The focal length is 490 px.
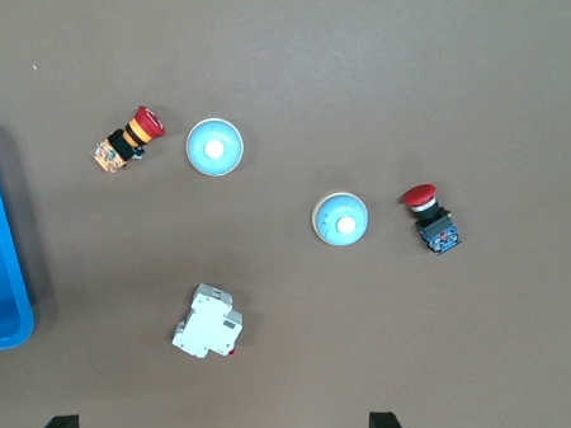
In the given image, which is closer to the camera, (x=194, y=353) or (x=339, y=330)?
(x=194, y=353)

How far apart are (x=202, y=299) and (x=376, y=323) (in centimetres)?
22.3

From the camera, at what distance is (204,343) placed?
1.872 feet

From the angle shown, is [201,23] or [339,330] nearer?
[201,23]

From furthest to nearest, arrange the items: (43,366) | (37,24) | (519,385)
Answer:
(519,385) > (43,366) > (37,24)

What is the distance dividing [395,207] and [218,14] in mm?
294

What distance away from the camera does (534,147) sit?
593mm

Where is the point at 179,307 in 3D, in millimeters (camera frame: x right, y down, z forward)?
(-131, 116, 595)

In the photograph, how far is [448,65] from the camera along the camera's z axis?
56.5 cm

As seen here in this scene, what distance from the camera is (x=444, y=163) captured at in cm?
58.7

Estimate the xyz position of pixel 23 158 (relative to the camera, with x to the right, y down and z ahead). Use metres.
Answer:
(-0.297, -0.063, 0.542)

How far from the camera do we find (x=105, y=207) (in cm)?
56.2

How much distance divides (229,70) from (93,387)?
428 mm

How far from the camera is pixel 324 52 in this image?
0.55 m

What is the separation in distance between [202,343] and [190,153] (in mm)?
223

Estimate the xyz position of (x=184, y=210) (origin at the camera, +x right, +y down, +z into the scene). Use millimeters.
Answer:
(-119, -4, 571)

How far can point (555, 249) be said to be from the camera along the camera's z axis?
0.62 m

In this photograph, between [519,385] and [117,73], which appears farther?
[519,385]

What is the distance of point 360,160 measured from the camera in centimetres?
57.8

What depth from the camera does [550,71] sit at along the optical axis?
576mm

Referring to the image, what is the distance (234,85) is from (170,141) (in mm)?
94

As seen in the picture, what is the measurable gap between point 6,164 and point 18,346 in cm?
22.7

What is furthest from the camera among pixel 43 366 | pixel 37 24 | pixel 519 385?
pixel 519 385
